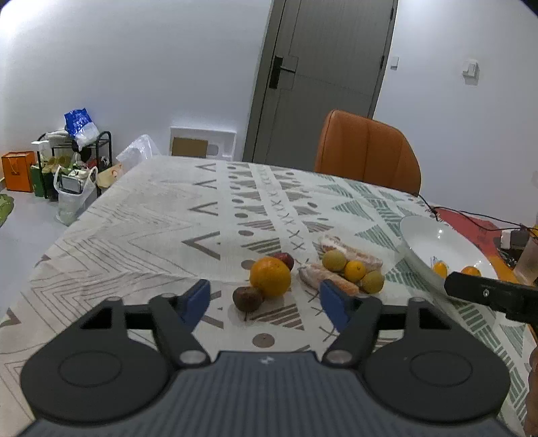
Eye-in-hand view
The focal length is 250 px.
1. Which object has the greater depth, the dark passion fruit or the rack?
the rack
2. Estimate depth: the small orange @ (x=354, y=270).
26.8 cm
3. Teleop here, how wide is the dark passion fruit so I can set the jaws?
2.5 cm
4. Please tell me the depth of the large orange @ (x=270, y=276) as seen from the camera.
22.3 cm
